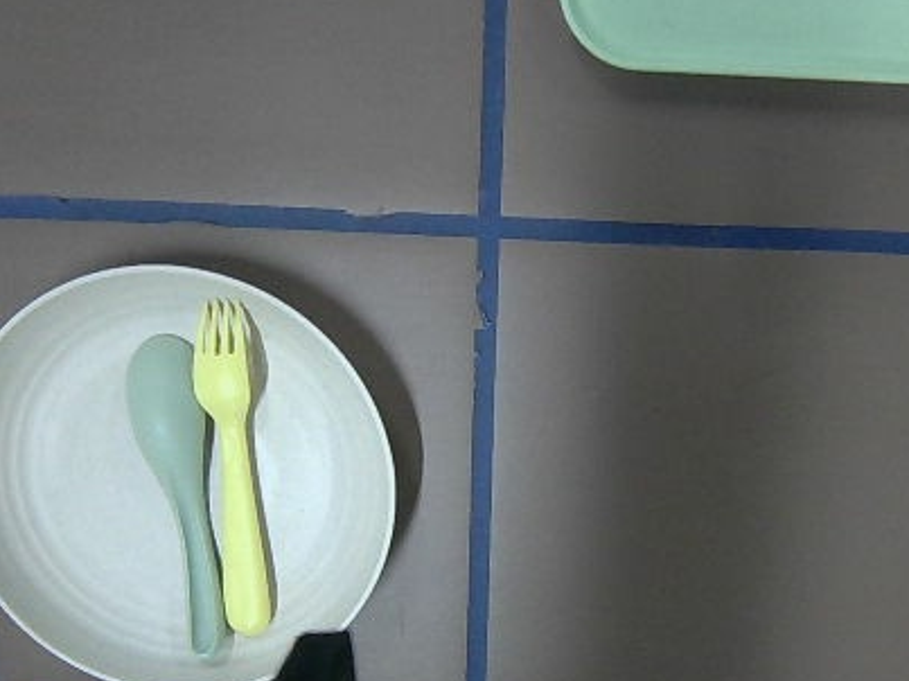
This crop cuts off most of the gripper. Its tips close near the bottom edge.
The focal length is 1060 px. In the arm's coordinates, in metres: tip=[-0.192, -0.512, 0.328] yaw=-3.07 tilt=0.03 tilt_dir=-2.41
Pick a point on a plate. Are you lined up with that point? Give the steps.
Plate: pixel (62, 510)
Where the gripper would land: (616, 353)
Offset right in the image ≈ -0.258 m
Offset up in the image ≈ -0.070 m
Image right, in the arm's axes = (cos(yaw), sin(yaw)) = (cos(-3.07), sin(-3.07)) = (-0.997, -0.072)
Image up, in the arm's axes = (-sin(yaw), cos(yaw)) = (0.072, -0.997)
Move = offset right × image right + offset up × image up = -0.258 × (-0.997, -0.072) + (-0.070) × (0.072, -0.997) = (0.252, 0.088) m
New position = tip + move = (-0.192, -0.512) + (0.252, 0.088) = (0.060, -0.424) m
Length of the move = √(0.252² + 0.088²) = 0.267 m
Lined up (within 0.02 m)? 0.267 ≥ 0.02, so no
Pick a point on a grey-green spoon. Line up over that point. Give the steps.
Grey-green spoon: pixel (165, 416)
Where the gripper would land: (616, 353)
Offset right in the image ≈ -0.198 m
Offset up in the image ≈ -0.022 m
Image right, in the arm's axes = (cos(yaw), sin(yaw)) = (cos(-3.07), sin(-3.07)) = (-0.997, -0.072)
Image up, in the arm's axes = (-sin(yaw), cos(yaw)) = (0.072, -0.997)
Move = offset right × image right + offset up × image up = -0.198 × (-0.997, -0.072) + (-0.022) × (0.072, -0.997) = (0.196, 0.036) m
New position = tip + move = (-0.192, -0.512) + (0.196, 0.036) = (0.004, -0.476) m
Length of the move = √(0.196² + 0.036²) = 0.199 m
Lined up before moving (within 0.02 m)? 0.199 ≥ 0.02, so no
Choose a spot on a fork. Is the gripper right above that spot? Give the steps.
Fork: pixel (222, 348)
Where the gripper would land: (616, 353)
Offset right in the image ≈ -0.170 m
Offset up in the image ≈ 0.008 m
Image right, in the arm's axes = (cos(yaw), sin(yaw)) = (cos(-3.07), sin(-3.07)) = (-0.997, -0.072)
Image up, in the arm's axes = (-sin(yaw), cos(yaw)) = (0.072, -0.997)
Move = offset right × image right + offset up × image up = -0.170 × (-0.997, -0.072) + 0.008 × (0.072, -0.997) = (0.170, 0.004) m
New position = tip + move = (-0.192, -0.512) + (0.170, 0.004) = (-0.022, -0.508) m
Length of the move = √(0.170² + 0.004²) = 0.170 m
Lined up (within 0.02 m)? 0.170 ≥ 0.02, so no
